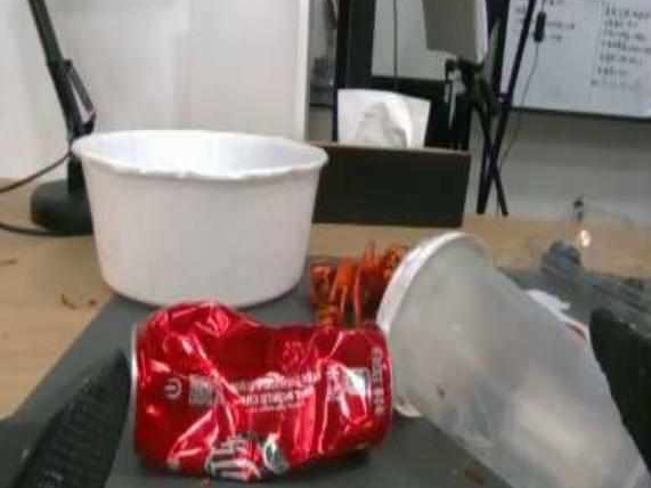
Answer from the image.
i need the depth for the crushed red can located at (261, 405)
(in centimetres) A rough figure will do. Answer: 28 cm
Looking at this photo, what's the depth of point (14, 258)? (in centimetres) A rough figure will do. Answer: 54 cm
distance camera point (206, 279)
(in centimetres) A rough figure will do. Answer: 44 cm
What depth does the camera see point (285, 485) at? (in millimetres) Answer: 269 mm
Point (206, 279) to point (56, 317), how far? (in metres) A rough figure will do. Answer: 0.12 m
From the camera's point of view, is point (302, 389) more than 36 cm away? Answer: no
